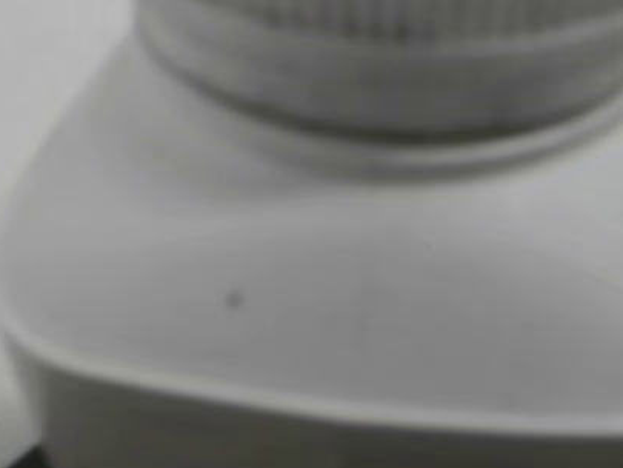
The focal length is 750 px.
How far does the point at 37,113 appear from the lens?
0.220 m

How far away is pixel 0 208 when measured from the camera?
0.607ft

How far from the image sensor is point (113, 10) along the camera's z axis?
269 mm

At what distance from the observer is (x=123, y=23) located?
262 millimetres

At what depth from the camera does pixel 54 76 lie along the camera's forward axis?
0.771 feet

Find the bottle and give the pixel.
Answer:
(383, 304)

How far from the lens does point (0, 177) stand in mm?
198

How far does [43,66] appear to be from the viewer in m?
0.240
